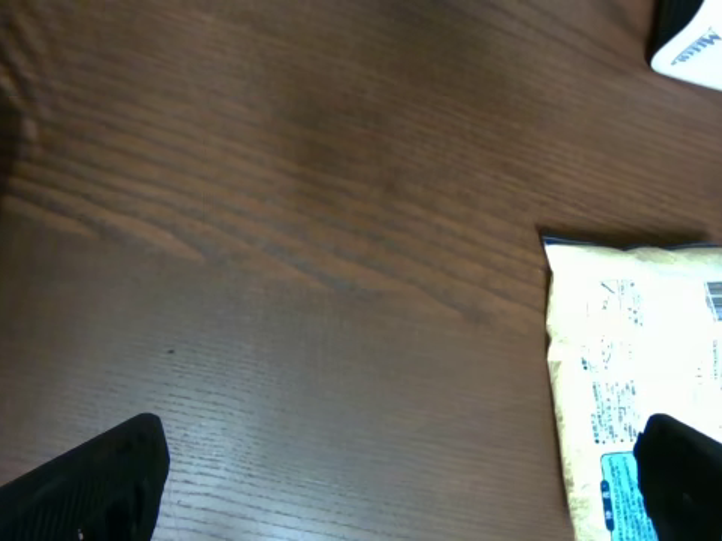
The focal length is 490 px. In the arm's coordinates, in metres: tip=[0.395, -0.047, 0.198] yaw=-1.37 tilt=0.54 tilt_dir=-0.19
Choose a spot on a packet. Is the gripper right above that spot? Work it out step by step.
Packet: pixel (650, 355)
Where the gripper would land: (320, 339)
Error right in the image ≈ 0.198 m
Error up in the image ≈ -0.009 m
Image right, in the arm's axes = (cos(yaw), sin(yaw)) = (cos(-1.37), sin(-1.37)) = (0.199, -0.980)
Image up, in the arm's axes = (-sin(yaw), cos(yaw)) = (0.980, 0.199)
Move = error right * image right + error up * image up = 0.198 * (0.199, -0.980) + (-0.009) * (0.980, 0.199) = (0.031, -0.196) m
Target = tip + move = (0.395, -0.047) + (0.031, -0.196) = (0.426, -0.243) m
Distance to move = sqrt(0.031^2 + (-0.196)^2) = 0.198 m
Lined up (within 0.02 m)? 0.198 >= 0.02, so no
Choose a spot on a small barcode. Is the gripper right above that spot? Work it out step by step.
Small barcode: pixel (719, 295)
Where the gripper would land: (320, 339)
Error right in the image ≈ 0.237 m
Error up in the image ≈ 0.028 m
Image right, in the arm's axes = (cos(yaw), sin(yaw)) = (cos(-1.37), sin(-1.37)) = (0.199, -0.980)
Image up, in the arm's axes = (-sin(yaw), cos(yaw)) = (0.980, 0.199)
Move = error right * image right + error up * image up = 0.237 * (0.199, -0.980) + 0.028 * (0.980, 0.199) = (0.075, -0.227) m
Target = tip + move = (0.395, -0.047) + (0.075, -0.227) = (0.470, -0.274) m
Distance to move = sqrt(0.075^2 + (-0.227)^2) = 0.239 m
Lined up (within 0.02 m)? 0.239 >= 0.02, so no
